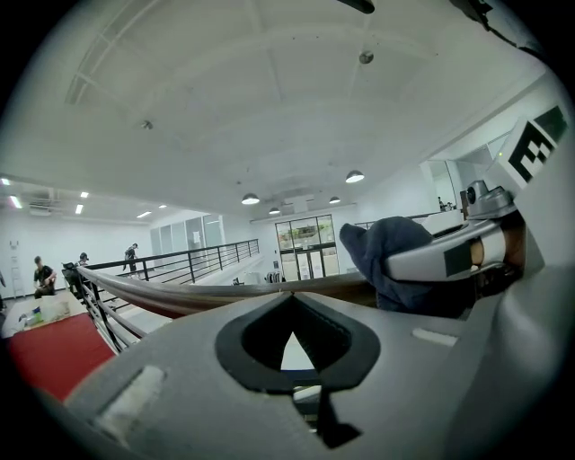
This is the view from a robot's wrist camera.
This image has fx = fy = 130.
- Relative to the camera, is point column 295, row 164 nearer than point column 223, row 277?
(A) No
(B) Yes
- A
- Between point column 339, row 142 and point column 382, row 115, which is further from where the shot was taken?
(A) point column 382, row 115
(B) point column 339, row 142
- B
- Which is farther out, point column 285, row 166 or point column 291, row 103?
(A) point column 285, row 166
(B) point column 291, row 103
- A
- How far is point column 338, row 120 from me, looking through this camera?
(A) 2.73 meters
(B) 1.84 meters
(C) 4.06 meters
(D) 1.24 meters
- A
